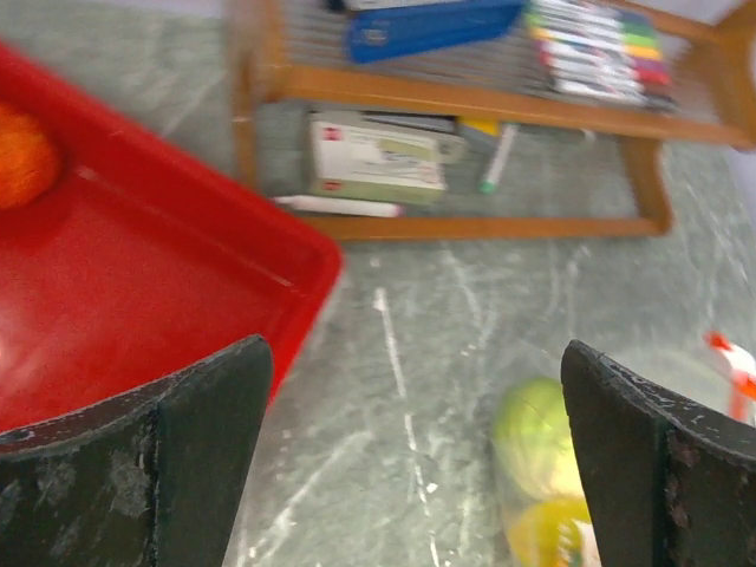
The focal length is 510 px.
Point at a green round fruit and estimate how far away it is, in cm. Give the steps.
Location: (530, 434)
Endpoints: (521, 384), (544, 499)
Apparent size = √((544 - 521)² + (499 - 384)²) = 117 px
Physical size ≈ 8.5 cm
Distance from the camera = focal length · physical size / apparent size = 510 · 8.5 / 117 = 37.1 cm
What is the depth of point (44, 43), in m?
0.395
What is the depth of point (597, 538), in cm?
11.6
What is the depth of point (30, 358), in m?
0.329
